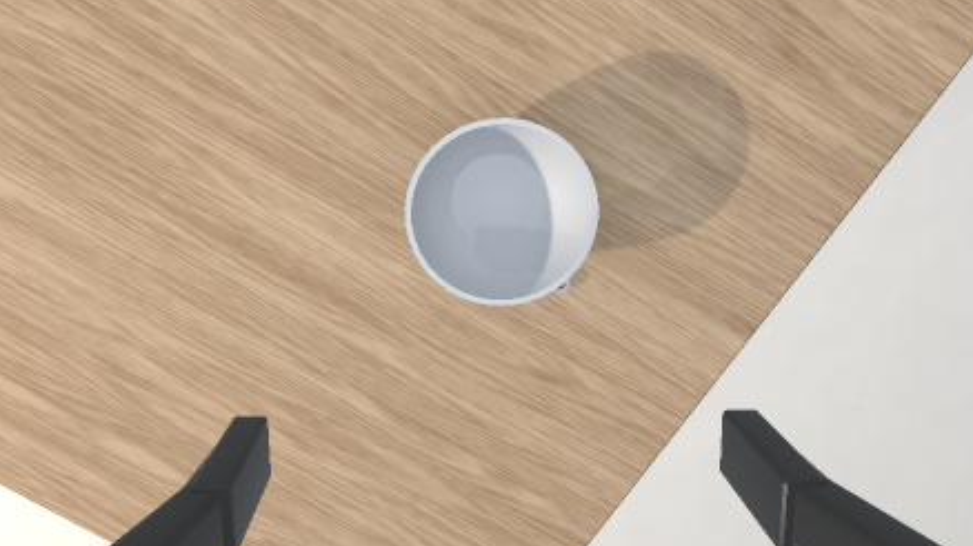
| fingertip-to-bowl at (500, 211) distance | 26.3 cm |
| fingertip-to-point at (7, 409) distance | 40.2 cm |
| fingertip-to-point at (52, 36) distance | 35.1 cm |
